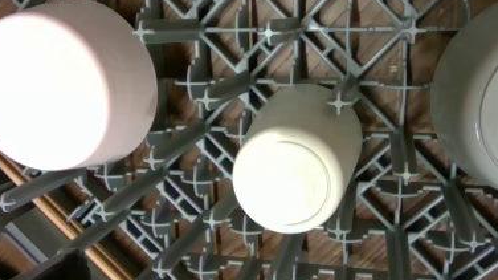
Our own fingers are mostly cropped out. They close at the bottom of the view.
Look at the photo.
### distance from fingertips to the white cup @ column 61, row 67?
Looks like 0.219 m.

